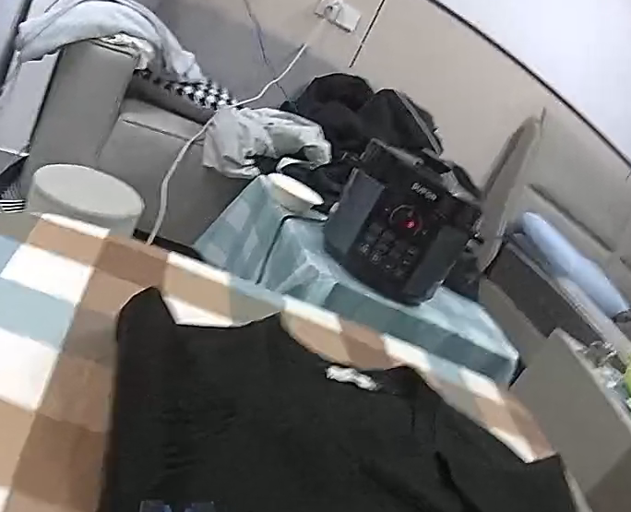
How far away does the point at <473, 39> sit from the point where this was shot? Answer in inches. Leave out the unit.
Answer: 112.5
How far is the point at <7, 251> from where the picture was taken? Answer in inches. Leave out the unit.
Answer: 18.2
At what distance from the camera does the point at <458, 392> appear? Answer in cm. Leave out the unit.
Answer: 71.1
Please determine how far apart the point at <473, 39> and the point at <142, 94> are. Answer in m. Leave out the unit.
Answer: 1.912
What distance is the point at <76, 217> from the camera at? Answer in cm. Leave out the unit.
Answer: 129.0
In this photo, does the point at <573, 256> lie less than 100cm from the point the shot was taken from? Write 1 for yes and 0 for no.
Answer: 0
